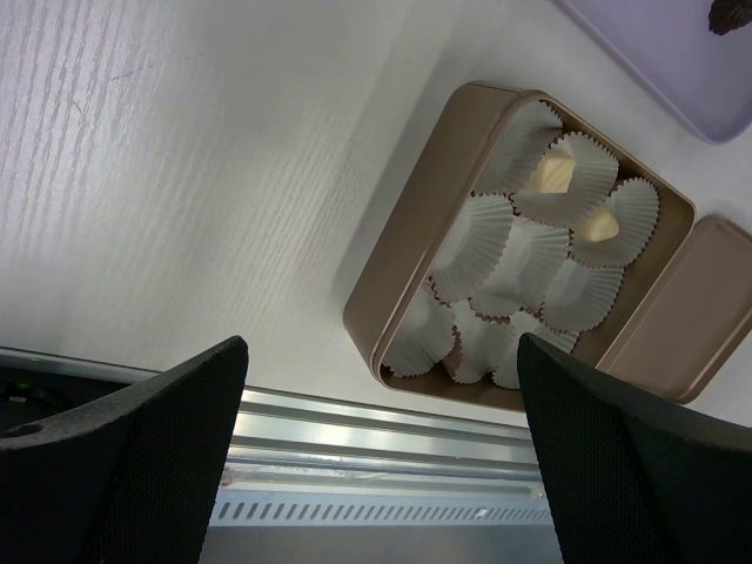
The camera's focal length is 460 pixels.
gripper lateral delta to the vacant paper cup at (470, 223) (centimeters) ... right by 6
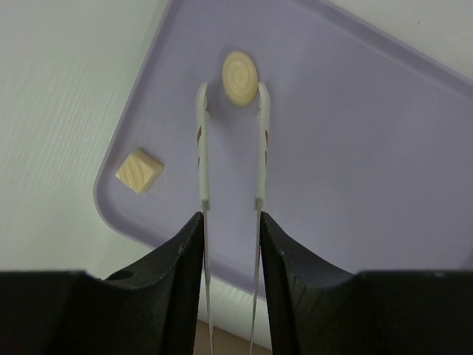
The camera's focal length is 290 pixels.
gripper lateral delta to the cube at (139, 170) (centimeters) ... left by 7
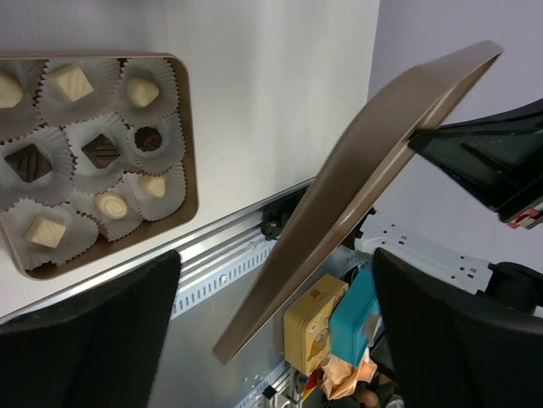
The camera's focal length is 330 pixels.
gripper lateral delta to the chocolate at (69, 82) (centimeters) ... left by 18
